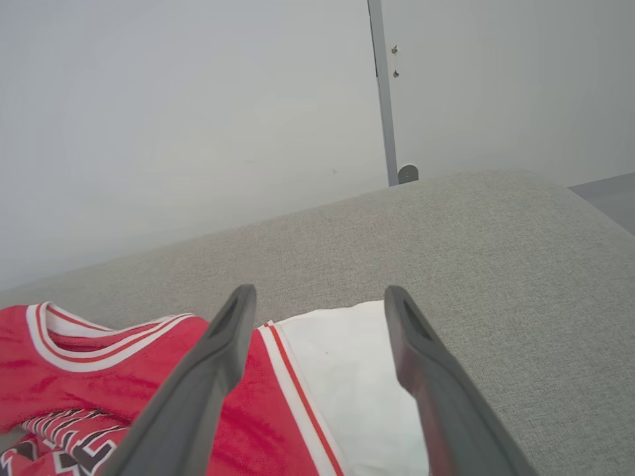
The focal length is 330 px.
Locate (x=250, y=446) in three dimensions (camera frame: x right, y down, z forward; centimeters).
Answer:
(-4.2, 13.1, 20.5)

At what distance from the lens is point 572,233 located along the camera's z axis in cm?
32.7

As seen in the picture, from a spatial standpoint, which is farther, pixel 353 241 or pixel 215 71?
pixel 215 71

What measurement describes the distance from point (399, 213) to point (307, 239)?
0.378ft

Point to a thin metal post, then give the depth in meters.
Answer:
(383, 93), 0.583 meters

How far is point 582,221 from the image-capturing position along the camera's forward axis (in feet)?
1.12

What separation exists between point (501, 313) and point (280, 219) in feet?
0.94

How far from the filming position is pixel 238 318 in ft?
0.31

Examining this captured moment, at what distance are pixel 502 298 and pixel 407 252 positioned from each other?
96 millimetres

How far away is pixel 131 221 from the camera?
631mm

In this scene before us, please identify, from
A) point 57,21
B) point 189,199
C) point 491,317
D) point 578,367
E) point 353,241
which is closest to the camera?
point 578,367

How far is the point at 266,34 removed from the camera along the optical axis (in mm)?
482

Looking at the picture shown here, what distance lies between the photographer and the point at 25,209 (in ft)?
1.92

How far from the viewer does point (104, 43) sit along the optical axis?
0.46 m

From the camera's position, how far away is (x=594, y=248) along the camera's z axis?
0.31 metres

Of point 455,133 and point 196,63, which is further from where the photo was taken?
point 455,133

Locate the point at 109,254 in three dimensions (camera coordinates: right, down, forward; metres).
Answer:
(-0.425, 0.034, 0.665)

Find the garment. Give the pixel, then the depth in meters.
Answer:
(59, 370), 0.263 meters

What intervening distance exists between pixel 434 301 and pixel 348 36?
426 millimetres
